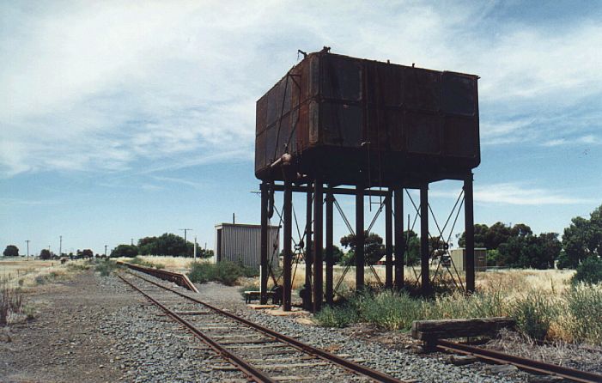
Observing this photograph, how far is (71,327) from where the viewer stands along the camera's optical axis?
13844 millimetres

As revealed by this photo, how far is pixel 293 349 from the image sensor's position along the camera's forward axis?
10367mm

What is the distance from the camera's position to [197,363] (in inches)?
357

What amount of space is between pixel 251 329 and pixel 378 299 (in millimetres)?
3220

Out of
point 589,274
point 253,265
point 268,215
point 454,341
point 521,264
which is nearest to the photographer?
point 454,341

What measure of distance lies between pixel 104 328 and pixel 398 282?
9484 mm

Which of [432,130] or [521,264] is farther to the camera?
[521,264]

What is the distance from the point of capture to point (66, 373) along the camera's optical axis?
8.84 m

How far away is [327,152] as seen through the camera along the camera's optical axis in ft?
50.3

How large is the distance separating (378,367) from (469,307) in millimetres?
4400

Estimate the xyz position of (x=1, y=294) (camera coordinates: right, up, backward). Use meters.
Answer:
(-9.49, -3.28, -17.59)

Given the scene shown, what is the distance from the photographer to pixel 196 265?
3750cm

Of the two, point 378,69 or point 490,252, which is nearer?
point 378,69

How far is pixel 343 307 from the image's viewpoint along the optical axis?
15.2 meters

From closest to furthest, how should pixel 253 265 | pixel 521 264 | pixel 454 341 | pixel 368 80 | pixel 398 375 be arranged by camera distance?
pixel 398 375 → pixel 454 341 → pixel 368 80 → pixel 253 265 → pixel 521 264

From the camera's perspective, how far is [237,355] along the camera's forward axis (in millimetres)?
9547

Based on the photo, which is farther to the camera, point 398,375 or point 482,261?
point 482,261

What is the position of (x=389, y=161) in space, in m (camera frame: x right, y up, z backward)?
(2.64, 0.91, -16.58)

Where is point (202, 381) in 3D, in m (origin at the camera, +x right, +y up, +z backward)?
(-1.39, -2.68, -7.84)

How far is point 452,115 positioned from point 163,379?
1207 centimetres

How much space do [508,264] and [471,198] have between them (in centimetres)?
5113

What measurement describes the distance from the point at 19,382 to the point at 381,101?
11.6 meters

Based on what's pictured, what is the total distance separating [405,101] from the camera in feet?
53.7
